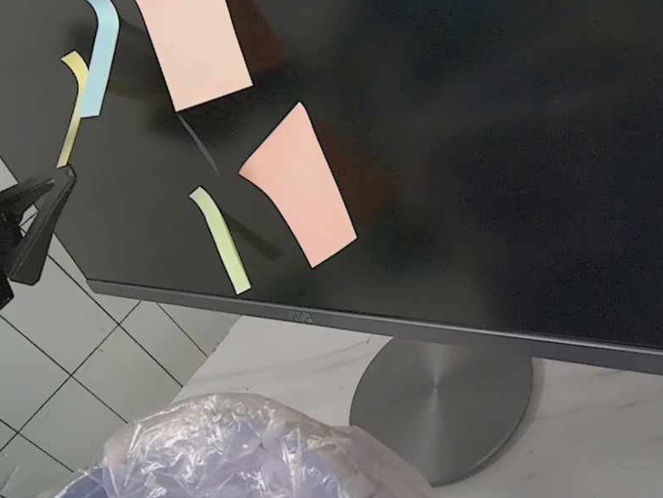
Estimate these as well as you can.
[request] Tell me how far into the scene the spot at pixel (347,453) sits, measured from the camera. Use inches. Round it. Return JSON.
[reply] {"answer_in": 8}
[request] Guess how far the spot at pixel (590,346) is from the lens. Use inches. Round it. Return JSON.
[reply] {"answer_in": 11}
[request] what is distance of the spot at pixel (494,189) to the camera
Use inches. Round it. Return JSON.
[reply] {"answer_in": 11}
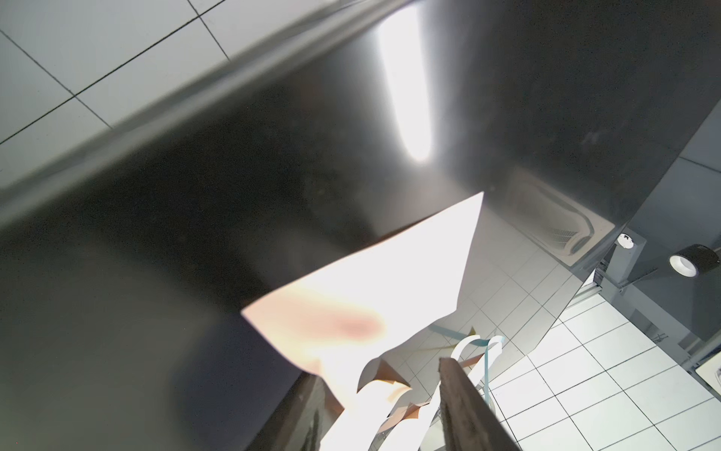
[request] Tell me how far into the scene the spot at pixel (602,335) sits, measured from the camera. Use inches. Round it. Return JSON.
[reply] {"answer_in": 32}
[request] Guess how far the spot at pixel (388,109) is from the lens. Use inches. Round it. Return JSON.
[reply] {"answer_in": 2}
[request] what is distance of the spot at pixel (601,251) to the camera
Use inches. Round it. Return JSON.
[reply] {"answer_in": 9}
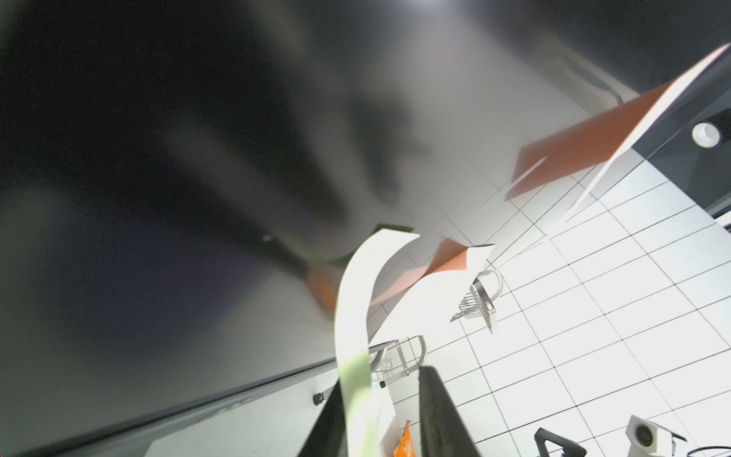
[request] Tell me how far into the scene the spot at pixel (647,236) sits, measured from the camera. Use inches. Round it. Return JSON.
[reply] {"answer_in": 26}
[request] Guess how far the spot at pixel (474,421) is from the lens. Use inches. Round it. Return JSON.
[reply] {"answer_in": 27}
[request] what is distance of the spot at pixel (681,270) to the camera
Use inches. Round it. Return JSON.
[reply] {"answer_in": 24}
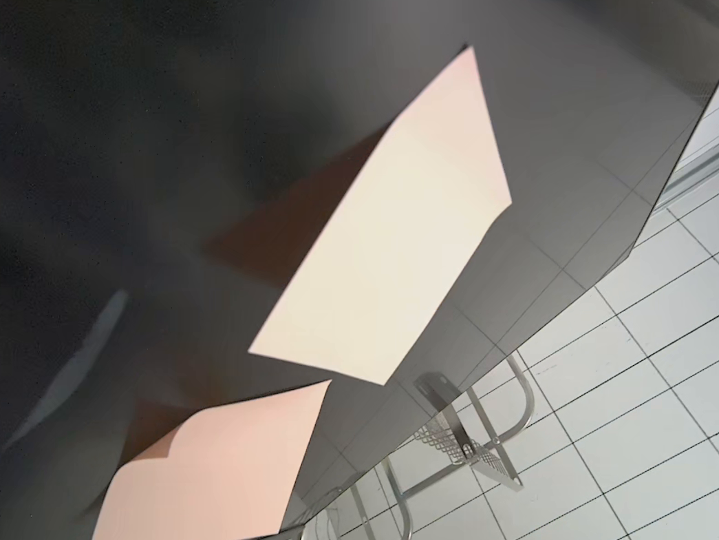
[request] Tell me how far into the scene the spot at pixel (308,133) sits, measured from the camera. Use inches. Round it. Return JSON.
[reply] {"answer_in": 3}
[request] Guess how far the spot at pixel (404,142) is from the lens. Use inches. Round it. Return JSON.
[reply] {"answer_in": 4}
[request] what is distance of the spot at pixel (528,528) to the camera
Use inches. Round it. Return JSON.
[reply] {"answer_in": 27}
